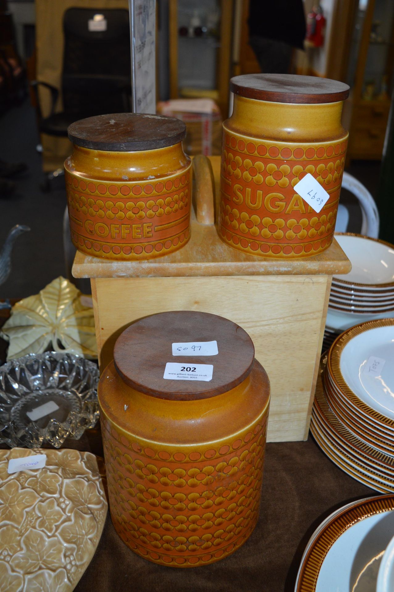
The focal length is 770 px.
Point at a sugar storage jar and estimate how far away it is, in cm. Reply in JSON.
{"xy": [280, 161], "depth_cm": 68.6}
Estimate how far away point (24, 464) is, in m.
0.740
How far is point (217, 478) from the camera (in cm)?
64.0
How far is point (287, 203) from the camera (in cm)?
70.4
